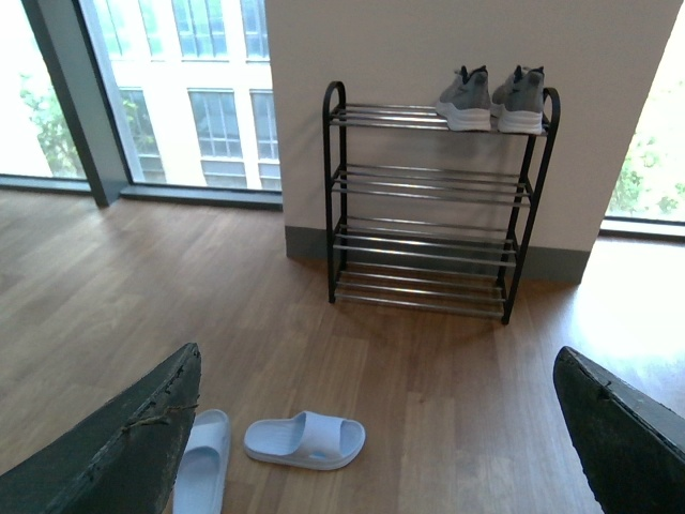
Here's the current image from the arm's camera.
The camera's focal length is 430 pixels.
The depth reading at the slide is 0.766m.
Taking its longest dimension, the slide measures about 0.220m.
